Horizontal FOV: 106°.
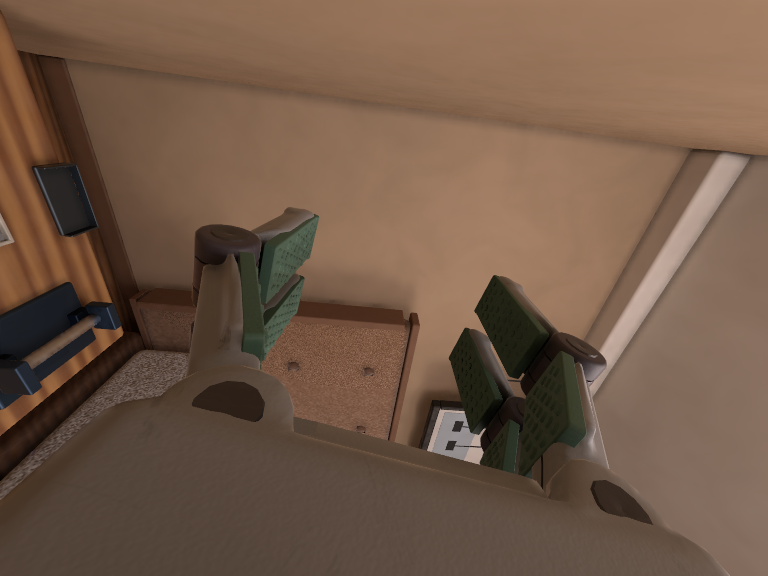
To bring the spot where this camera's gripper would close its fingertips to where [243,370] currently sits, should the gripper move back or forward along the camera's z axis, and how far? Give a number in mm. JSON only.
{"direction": "back", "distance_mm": 87}

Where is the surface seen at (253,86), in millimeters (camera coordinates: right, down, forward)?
(-542, -837, 1222)

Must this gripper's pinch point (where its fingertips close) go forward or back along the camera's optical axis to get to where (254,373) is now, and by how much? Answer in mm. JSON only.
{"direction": "back", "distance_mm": 87}

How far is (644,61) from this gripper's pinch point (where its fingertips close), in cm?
37.6

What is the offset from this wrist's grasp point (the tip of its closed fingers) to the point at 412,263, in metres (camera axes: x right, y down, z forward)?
(0.155, -0.143, 1.496)

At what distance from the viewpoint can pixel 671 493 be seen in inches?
56.47

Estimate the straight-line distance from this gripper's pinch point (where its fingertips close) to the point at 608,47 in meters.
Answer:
0.329

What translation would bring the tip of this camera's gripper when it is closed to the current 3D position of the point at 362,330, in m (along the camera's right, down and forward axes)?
(-0.119, 0.222, 1.462)

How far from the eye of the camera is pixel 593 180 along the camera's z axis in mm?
1432

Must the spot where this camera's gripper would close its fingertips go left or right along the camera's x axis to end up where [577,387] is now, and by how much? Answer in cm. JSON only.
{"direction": "right", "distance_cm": 4.3}

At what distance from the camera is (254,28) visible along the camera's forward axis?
0.362 m

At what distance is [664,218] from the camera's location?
1466mm

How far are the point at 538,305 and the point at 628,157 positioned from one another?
0.848m

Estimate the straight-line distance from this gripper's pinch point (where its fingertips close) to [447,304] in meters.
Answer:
1.675

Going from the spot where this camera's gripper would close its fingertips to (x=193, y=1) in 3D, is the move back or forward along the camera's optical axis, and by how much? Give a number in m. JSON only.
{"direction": "forward", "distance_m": 0.165}

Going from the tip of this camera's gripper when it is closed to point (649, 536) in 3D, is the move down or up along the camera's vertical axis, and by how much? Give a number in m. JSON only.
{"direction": "down", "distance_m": 0.024}

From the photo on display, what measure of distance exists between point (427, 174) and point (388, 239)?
37.2 cm

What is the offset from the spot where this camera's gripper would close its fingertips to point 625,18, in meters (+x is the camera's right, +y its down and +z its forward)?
(0.166, -0.197, 0.077)

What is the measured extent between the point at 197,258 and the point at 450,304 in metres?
1.745

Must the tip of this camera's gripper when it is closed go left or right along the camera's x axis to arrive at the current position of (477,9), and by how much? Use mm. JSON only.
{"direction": "right", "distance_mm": 69}
